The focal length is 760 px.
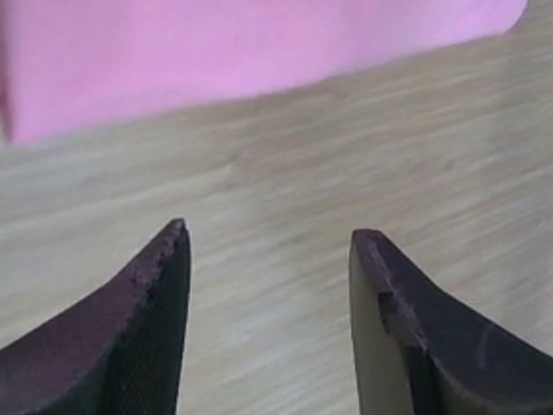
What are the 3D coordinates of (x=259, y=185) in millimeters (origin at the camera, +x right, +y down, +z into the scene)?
(-7, -9, 310)

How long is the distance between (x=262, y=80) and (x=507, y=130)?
8.17 inches

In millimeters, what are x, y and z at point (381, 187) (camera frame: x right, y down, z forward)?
(50, -10, 365)

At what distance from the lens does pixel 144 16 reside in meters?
0.214

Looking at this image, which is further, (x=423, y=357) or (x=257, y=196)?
(x=257, y=196)

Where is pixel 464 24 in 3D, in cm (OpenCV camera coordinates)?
(7.6, -7.4, 30.2)

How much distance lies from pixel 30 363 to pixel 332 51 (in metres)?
0.200

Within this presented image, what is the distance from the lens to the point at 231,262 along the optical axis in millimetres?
323

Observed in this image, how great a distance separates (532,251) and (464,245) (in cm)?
8.6

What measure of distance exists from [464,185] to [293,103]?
149mm

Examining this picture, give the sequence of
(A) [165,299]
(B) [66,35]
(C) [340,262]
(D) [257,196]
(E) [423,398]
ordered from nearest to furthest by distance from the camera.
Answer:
(E) [423,398] → (A) [165,299] → (B) [66,35] → (D) [257,196] → (C) [340,262]

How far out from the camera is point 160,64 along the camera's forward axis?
226mm

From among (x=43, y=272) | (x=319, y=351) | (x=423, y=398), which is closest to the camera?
(x=423, y=398)

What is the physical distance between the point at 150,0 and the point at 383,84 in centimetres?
14.1

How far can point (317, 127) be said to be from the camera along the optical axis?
315 millimetres

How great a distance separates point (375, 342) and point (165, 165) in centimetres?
17.9

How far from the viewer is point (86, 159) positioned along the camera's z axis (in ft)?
0.829

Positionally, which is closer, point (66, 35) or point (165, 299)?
point (165, 299)

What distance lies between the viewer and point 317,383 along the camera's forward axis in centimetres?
41.3

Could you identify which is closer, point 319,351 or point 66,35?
point 66,35

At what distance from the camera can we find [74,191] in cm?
25.6

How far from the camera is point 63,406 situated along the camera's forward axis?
0.208 feet

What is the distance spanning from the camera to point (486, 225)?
0.447 metres
